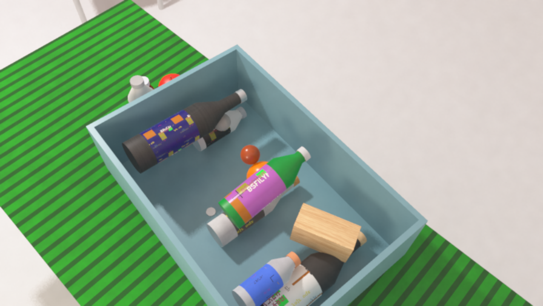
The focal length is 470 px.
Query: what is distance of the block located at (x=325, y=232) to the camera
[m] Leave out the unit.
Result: 0.910
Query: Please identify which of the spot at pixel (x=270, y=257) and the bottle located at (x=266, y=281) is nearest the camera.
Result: bottle located at (x=266, y=281)
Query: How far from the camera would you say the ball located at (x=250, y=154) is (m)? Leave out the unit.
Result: 0.992
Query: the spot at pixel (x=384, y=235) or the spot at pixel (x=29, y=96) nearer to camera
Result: spot at pixel (x=384, y=235)
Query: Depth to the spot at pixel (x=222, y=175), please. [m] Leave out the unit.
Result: 1.126
